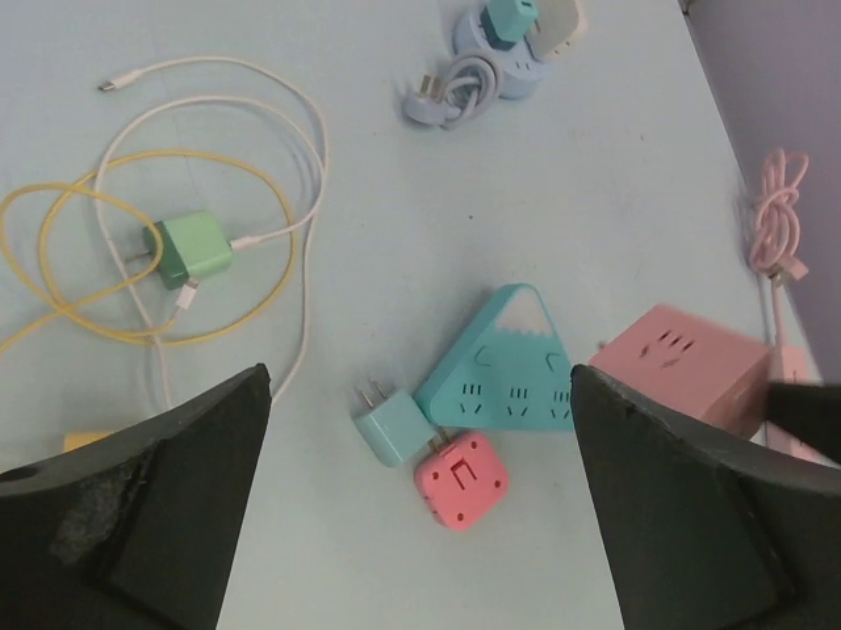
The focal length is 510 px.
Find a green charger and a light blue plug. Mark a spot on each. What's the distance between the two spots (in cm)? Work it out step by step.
Green charger: at (197, 248), depth ≈ 33.4 cm
Light blue plug: at (396, 429), depth ≈ 36.2 cm
Offset in the image plane ≈ 17.9 cm
Depth offset = 36.2 - 33.4 = 2.8 cm
Straight-line distance = √(offset in the image plane² + depth offset²) = √(17.9² + 2.8²) = 18.1 cm
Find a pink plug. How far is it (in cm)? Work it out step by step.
Location: (463, 479)
Edges: (429, 506), (498, 458)
Apparent size = √((498 - 429)² + (506 - 458)²) = 84 px
True size ≈ 6.7 cm
Distance from the camera = focal length · true size / apparent size = 510 · 6.7 / 84 = 40.7 cm
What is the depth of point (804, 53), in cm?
65.1
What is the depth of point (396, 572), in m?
0.364
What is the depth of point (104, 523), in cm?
7.5
